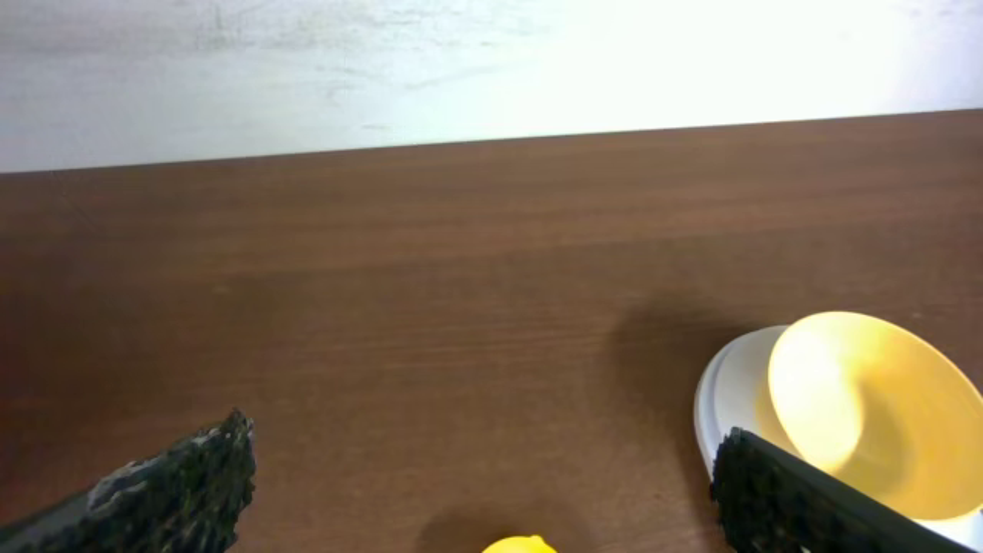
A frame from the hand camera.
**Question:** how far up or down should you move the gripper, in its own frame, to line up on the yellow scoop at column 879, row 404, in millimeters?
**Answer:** Shift 140 millimeters down.

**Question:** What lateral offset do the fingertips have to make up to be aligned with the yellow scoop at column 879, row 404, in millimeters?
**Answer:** Around 248 millimeters to the right.

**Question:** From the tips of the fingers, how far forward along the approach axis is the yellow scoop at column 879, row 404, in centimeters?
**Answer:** Around 17.8 centimeters forward.

